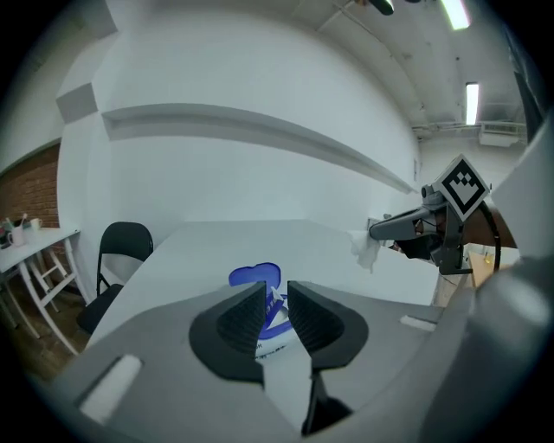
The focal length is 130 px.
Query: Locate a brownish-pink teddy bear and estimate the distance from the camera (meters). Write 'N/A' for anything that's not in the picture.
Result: N/A
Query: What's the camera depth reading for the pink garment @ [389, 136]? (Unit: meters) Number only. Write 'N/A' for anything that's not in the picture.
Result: N/A
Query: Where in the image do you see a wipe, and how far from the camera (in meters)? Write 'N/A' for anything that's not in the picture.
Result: [366, 248], 0.200 m
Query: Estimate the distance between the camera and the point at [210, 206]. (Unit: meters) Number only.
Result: 0.806
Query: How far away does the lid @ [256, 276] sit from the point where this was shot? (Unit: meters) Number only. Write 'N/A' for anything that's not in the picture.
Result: 0.227
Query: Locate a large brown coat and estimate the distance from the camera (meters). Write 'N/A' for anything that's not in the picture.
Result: N/A
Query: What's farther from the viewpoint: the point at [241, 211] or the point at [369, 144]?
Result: point at [369, 144]
